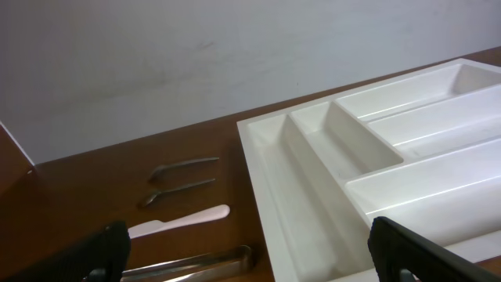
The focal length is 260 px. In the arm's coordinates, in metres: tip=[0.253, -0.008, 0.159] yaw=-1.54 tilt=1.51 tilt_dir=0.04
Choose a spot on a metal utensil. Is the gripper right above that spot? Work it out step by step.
Metal utensil: pixel (220, 265)
Spot straight below the gripper: below the picture
Error right in the picture ≈ -0.071 m
Error up in the picture ≈ 0.102 m
Picture right, in the arm's axes = (cos(yaw), sin(yaw)) = (cos(-1.54), sin(-1.54)) = (0.031, -1.000)
Picture up, in the arm's axes = (-sin(yaw), cos(yaw)) = (1.000, 0.031)
Move = error right × picture right + error up × picture up = -0.071 × (0.031, -1.000) + 0.102 × (1.000, 0.031) = (0.100, 0.074) m
Goal = tip + move = (0.253, -0.008) + (0.100, 0.074) = (0.353, 0.066) m
Distance to move = √(0.100² + 0.074²) = 0.124 m
Lined up (within 0.02 m)? 0.124 ≥ 0.02, so no
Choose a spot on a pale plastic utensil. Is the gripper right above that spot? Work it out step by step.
Pale plastic utensil: pixel (216, 212)
Spot straight below the gripper: below the picture
Error right in the picture ≈ -0.085 m
Error up in the picture ≈ 0.184 m
Picture right, in the arm's axes = (cos(yaw), sin(yaw)) = (cos(-1.54), sin(-1.54)) = (0.031, -1.000)
Picture up, in the arm's axes = (-sin(yaw), cos(yaw)) = (1.000, 0.031)
Move = error right × picture right + error up × picture up = -0.085 × (0.031, -1.000) + 0.184 × (1.000, 0.031) = (0.181, 0.091) m
Goal = tip + move = (0.253, -0.008) + (0.181, 0.091) = (0.434, 0.083) m
Distance to move = √(0.181² + 0.091²) = 0.203 m
Lined up (within 0.02 m)? 0.203 ≥ 0.02, so no
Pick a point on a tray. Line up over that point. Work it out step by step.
Tray: pixel (383, 150)
Spot straight below the gripper: below the picture
Error right in the picture ≈ 0.139 m
Error up in the picture ≈ 0.200 m
Picture right, in the arm's axes = (cos(yaw), sin(yaw)) = (cos(-1.54), sin(-1.54)) = (0.031, -1.000)
Picture up, in the arm's axes = (-sin(yaw), cos(yaw)) = (1.000, 0.031)
Move = error right × picture right + error up × picture up = 0.139 × (0.031, -1.000) + 0.200 × (1.000, 0.031) = (0.204, -0.133) m
Goal = tip + move = (0.253, -0.008) + (0.204, -0.133) = (0.457, -0.141) m
Distance to move = √(0.204² + (-0.133)²) = 0.244 m
Already lined up (within 0.02 m)? 0.244 ≥ 0.02, so no
